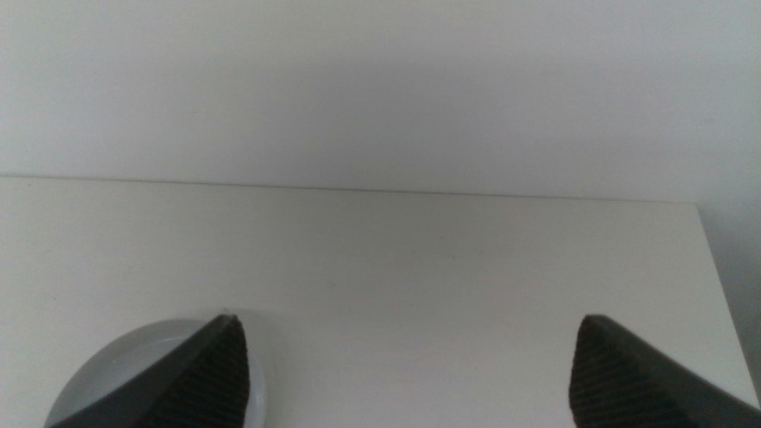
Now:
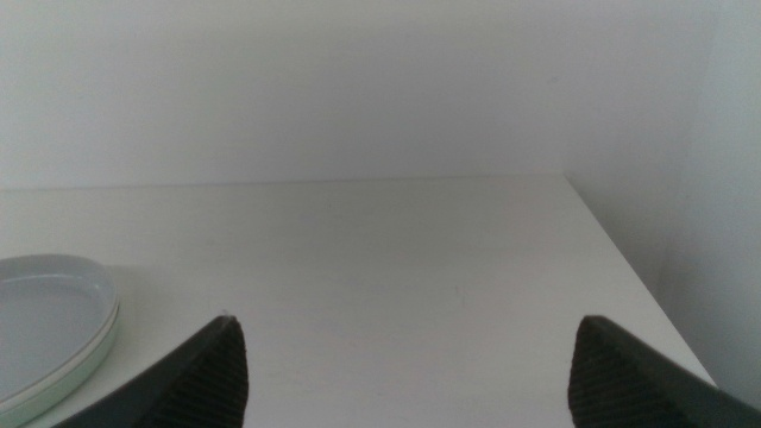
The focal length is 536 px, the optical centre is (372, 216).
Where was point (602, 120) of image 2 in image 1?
[757, 158]
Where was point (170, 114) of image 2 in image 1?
[285, 132]
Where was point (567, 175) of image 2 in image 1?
[703, 203]
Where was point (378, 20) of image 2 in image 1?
[515, 56]
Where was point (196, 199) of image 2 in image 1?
[312, 212]
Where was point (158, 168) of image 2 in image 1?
[273, 174]
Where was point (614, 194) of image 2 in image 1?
[750, 222]
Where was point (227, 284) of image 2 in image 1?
[354, 352]
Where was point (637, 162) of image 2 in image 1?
out of view
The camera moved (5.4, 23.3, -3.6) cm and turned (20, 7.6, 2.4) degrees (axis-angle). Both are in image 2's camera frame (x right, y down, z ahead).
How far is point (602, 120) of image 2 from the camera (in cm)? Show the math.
Match in image 1: (757, 158)
Lens distortion: small
With the camera's turn undone = (757, 158) rotated by (-20, -7.6, -2.4) degrees = (665, 331)
Disparity in y = 331 - 120 = 211 px
Pixels from centre = 331 - 216 = 115 px
Depth = (focal length * move down - pixels from centre * move ahead) / disparity = (536 * 23.3 - 115 * (-3.6)) / 211 = (12488.8 - (-414)) / 211 = 12902.8 / 211 = 61.2 cm
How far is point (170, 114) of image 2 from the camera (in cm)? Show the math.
Match in image 1: (285, 132)
Lens distortion: small
With the camera's turn undone = (285, 132) rotated by (-20, -7.6, -2.4) degrees = (209, 327)
Disparity in y = 327 - 114 = 213 px
Pixels from centre = 327 - 216 = 111 px
Depth = (focal length * move down - pixels from centre * move ahead) / disparity = (536 * 23.3 - 111 * (-3.6)) / 213 = (12488.8 - (-399.6)) / 213 = 12888.4 / 213 = 60.5 cm
